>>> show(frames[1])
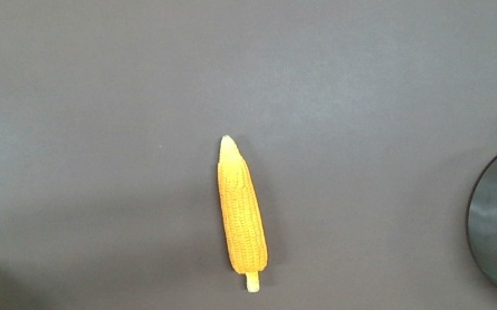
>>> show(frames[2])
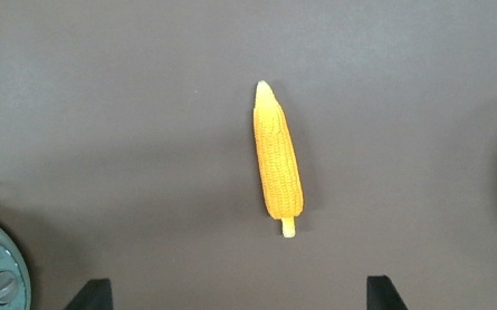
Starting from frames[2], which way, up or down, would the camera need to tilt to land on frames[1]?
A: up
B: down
A: up
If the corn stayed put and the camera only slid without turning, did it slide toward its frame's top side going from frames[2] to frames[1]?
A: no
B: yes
B: yes
